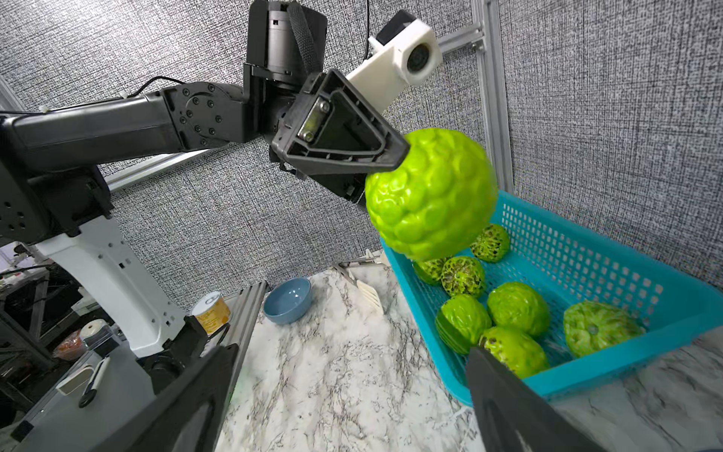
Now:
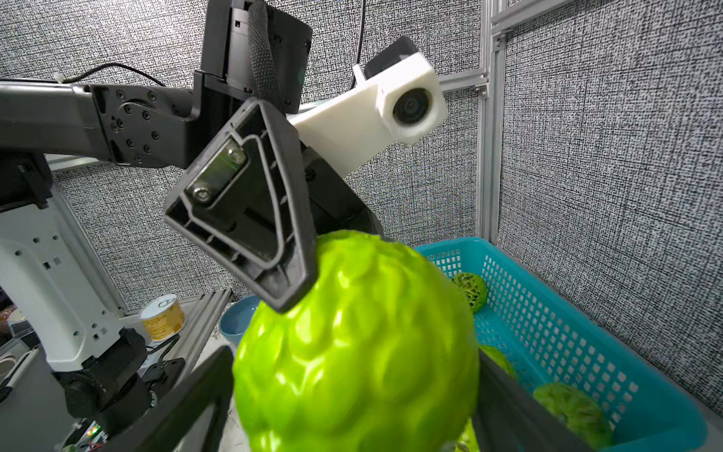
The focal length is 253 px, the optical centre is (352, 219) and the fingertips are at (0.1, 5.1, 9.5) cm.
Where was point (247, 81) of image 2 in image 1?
[286, 65]
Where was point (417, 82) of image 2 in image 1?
[420, 39]
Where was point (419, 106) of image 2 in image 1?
[423, 56]
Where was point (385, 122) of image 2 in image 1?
[401, 72]
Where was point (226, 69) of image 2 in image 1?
[267, 59]
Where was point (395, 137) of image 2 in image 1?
[409, 82]
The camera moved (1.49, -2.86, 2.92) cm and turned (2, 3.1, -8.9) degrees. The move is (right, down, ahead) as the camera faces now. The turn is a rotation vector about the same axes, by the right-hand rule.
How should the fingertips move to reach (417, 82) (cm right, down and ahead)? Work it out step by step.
Same point in image 1: (420, 39)
Lens distortion: small, but non-square pixels can throw off triangulation
Depth ≈ 11.5 cm
Right of the camera ≈ 3.0 cm
Down from the camera ≈ -5.8 cm
From the fingertips = (right, down, depth) − fingertips = (3.0, -5.8, 11.5) − (0.1, 5.1, 9.5) = (2.9, -10.9, 2.0) cm
Between the fingers? no
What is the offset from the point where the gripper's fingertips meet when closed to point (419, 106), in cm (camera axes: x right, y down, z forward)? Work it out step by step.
Same point in image 1: (423, 56)
Lens distortion: small, but non-square pixels can throw off triangulation
Depth ≈ 12.5 cm
Right of the camera ≈ 3.3 cm
Down from the camera ≈ -5.2 cm
From the fingertips = (right, down, depth) − fingertips = (3.3, -5.2, 12.5) − (0.1, 5.1, 9.5) = (3.2, -10.3, 3.0) cm
Between the fingers? no
